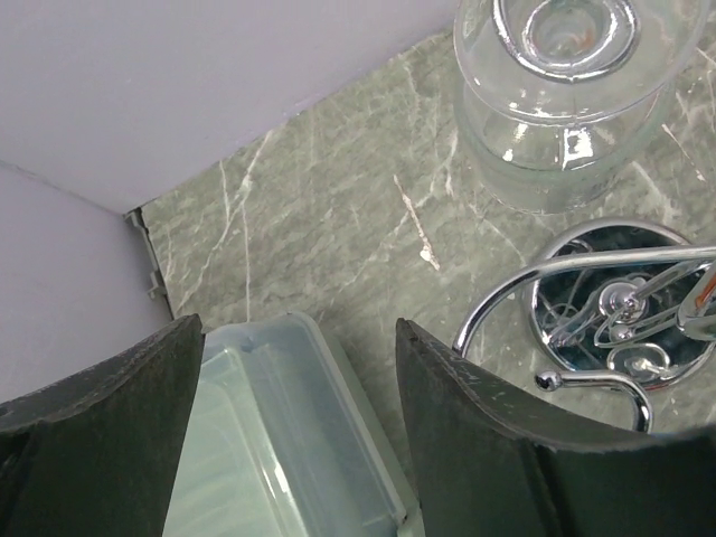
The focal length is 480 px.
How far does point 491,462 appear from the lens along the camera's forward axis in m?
0.07

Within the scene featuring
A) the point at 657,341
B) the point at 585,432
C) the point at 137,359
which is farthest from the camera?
the point at 657,341

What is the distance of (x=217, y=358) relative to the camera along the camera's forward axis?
28.5 cm

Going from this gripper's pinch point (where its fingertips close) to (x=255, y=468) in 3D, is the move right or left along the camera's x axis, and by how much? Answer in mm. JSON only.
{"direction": "left", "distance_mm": 38}

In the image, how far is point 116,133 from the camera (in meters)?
0.46

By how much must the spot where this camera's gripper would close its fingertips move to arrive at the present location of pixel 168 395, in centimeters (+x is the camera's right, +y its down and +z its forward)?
(-2.7, 1.2, -3.5)

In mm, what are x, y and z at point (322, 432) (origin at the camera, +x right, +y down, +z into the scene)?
(-24, 110, 322)

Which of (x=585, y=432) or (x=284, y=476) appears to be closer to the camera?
(x=585, y=432)

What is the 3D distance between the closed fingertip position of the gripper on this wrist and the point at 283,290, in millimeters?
356

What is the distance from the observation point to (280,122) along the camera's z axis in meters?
0.53

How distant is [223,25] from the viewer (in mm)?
395

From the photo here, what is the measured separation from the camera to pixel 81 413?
0.235 ft

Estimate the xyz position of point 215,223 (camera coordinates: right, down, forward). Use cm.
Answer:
(-16.1, -5.1, 53.1)

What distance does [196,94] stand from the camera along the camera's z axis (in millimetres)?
452

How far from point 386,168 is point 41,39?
0.31 metres

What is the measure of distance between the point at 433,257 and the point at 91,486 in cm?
41.2

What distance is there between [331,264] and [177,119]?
0.698ft

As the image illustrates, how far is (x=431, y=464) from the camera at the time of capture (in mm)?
106

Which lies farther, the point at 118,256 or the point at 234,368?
the point at 118,256

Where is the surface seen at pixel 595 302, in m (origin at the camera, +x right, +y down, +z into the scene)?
(0.193, 0.028, 0.410)

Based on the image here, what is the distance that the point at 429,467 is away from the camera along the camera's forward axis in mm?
109

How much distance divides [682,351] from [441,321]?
189 millimetres

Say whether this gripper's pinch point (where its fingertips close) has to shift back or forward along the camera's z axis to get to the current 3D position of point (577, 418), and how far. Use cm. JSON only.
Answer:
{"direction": "back", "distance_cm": 6.9}

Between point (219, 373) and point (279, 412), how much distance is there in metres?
0.04

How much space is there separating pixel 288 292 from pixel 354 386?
125 millimetres

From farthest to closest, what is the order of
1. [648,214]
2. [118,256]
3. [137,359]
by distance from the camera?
[118,256]
[648,214]
[137,359]

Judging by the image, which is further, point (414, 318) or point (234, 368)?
point (414, 318)
